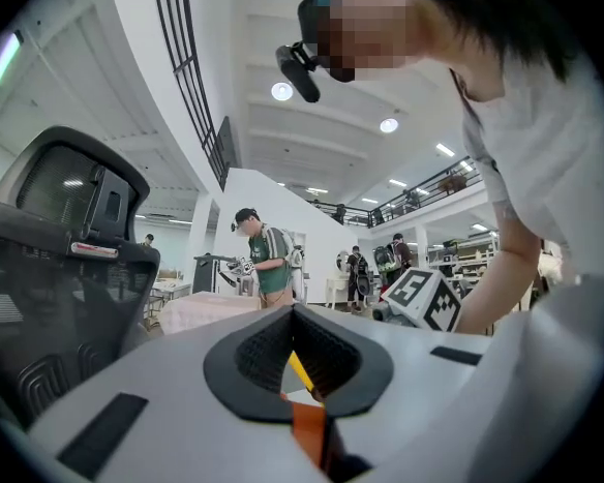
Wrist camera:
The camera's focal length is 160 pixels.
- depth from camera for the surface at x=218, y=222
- 3.57 meters.
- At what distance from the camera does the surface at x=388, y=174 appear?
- 6.18 meters.
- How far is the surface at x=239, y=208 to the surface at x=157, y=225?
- 3.79 meters.
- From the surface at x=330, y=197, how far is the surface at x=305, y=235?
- 5.78 meters.
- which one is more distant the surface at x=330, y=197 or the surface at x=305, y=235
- The surface at x=330, y=197.
